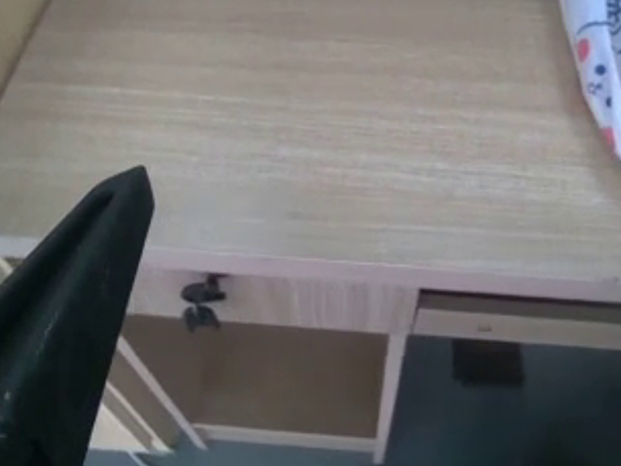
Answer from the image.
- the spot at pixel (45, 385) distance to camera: 8.9 cm
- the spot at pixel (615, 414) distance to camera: 100.6 cm
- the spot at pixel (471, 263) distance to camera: 40.1 cm
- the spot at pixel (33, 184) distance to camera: 44.0 cm
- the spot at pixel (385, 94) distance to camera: 47.2 cm
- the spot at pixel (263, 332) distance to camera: 96.0 cm
